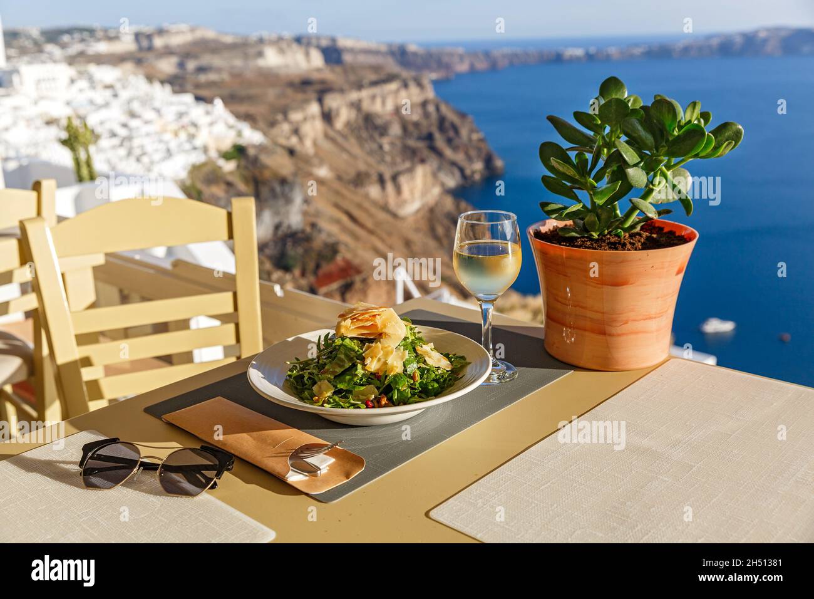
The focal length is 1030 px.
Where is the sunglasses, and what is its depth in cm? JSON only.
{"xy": [170, 468], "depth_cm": 96.6}
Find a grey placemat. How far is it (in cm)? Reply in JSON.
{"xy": [421, 427], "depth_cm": 105.5}
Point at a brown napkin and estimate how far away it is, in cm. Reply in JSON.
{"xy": [261, 441], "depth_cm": 101.7}
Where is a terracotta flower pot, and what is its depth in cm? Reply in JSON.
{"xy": [609, 300], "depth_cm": 116.4}
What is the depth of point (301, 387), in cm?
106.1
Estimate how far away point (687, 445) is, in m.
1.02
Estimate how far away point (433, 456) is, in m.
1.00
